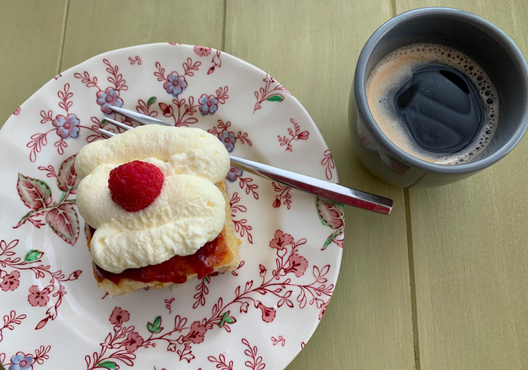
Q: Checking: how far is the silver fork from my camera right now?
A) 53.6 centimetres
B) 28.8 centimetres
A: B)
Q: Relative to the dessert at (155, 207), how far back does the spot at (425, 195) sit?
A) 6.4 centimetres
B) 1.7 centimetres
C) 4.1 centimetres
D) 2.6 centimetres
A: C)
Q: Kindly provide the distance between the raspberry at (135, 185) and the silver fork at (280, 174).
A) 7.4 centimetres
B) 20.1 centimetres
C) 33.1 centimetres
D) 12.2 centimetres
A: A)
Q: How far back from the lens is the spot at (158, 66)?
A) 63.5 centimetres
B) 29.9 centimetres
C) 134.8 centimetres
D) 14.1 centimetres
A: B)
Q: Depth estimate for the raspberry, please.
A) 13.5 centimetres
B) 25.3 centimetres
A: B)
